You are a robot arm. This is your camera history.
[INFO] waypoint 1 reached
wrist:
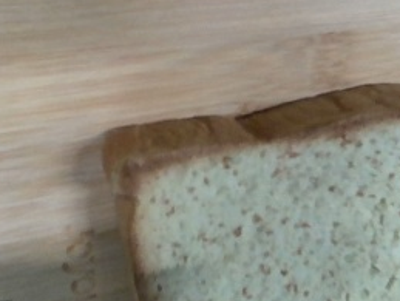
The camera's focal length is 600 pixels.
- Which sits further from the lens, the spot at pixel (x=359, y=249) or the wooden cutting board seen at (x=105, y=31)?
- The spot at pixel (x=359, y=249)
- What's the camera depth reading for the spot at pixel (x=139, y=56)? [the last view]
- 16.2 centimeters
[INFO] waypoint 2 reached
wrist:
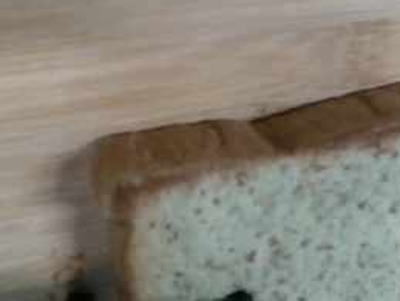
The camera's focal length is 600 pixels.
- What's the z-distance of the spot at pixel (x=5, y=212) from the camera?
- 14.0 centimeters
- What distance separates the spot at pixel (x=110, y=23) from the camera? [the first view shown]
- 15.5 centimeters
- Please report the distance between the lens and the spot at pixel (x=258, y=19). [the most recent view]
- 14.1 centimeters
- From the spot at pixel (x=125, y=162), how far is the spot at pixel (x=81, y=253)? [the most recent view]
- 3.5 centimeters
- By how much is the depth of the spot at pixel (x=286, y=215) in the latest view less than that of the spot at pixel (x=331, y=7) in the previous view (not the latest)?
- 2.8 centimeters
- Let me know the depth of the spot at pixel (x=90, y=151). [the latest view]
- 14.1 centimeters
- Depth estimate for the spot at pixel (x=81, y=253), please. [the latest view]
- 15.4 centimeters
